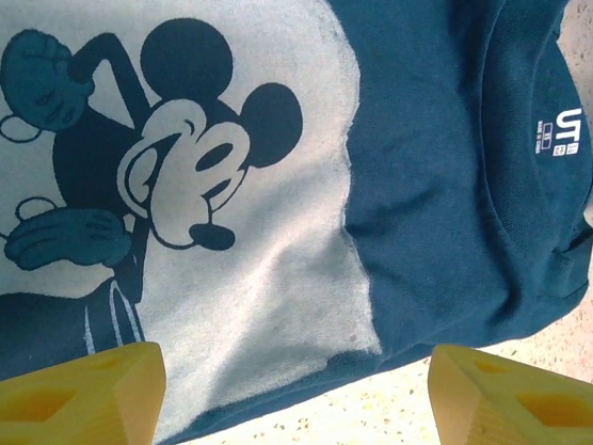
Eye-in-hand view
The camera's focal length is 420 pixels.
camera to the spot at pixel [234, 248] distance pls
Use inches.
~5.6 inches.

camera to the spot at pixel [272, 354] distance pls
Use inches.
~6.1 inches.

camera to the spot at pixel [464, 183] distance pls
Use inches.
~7.7 inches.

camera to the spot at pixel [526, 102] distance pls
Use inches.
~7.6 inches.

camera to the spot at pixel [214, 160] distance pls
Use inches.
~5.1 inches.

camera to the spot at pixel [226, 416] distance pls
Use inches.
~6.1 inches.

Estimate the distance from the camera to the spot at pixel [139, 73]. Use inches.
~4.5 inches.

